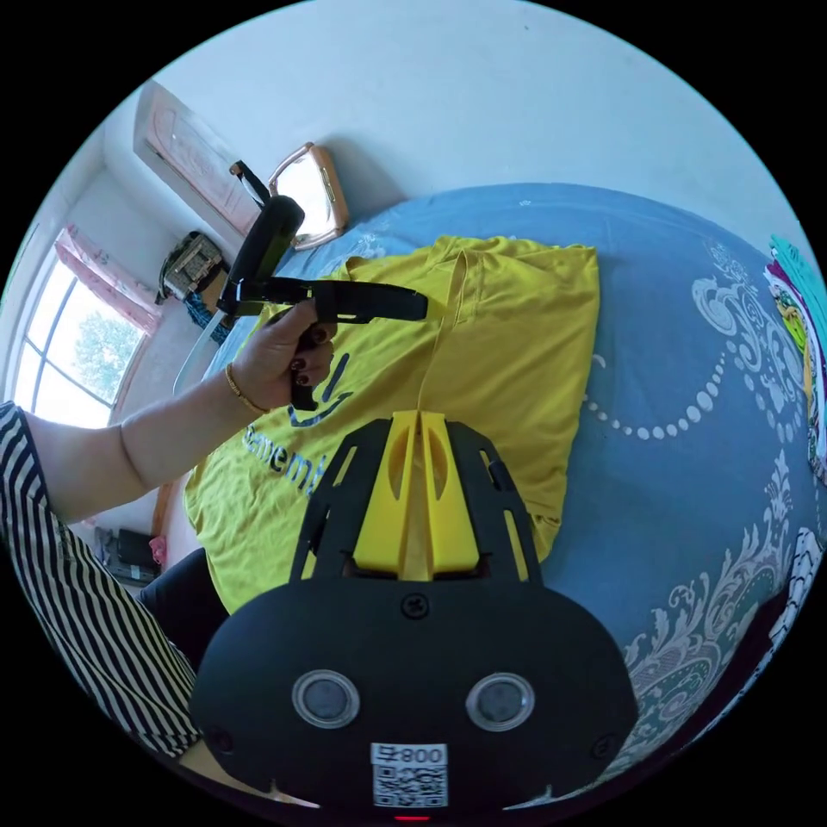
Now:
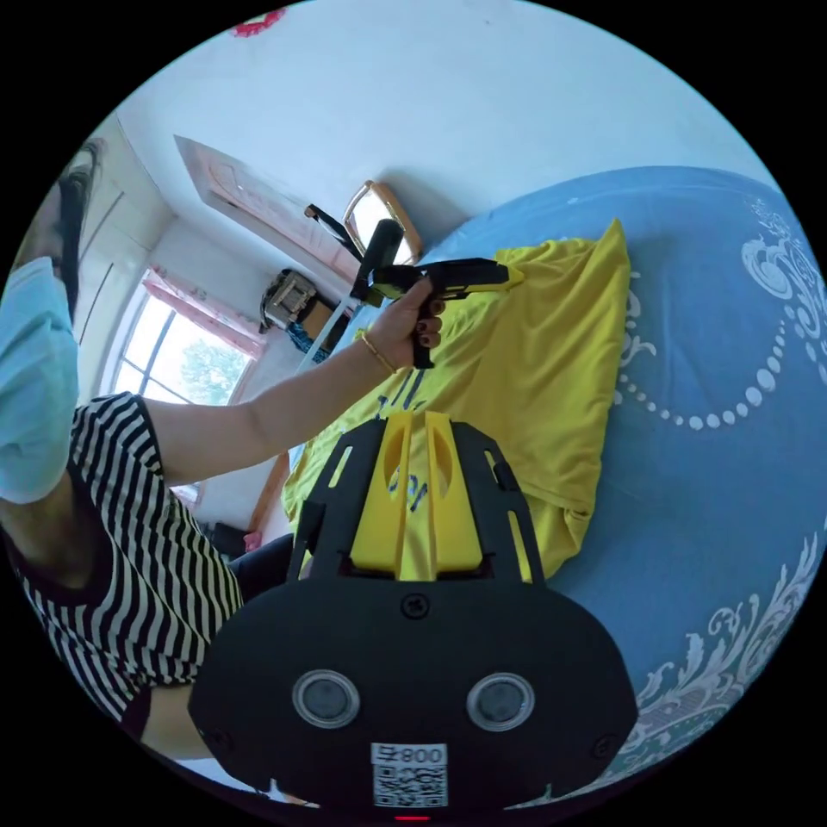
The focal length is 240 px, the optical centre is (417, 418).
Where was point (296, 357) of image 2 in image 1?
[192, 332]
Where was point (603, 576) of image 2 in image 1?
[570, 574]
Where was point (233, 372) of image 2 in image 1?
[126, 349]
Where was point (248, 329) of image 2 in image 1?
[144, 299]
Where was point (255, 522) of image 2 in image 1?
[157, 524]
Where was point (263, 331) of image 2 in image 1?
[159, 301]
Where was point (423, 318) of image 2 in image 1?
moved
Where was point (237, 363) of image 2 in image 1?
[130, 338]
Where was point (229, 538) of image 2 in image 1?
[135, 545]
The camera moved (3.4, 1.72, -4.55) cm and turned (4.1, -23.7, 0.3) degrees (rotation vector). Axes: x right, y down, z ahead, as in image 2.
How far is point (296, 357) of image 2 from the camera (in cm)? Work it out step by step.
In image 1: (192, 332)
Lens distortion: too large to triangulate
Estimated depth ≈ 325.7 cm
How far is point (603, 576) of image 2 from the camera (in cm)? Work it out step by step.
In image 1: (570, 574)
Lens distortion: too large to triangulate
Estimated depth ≈ 12.1 cm
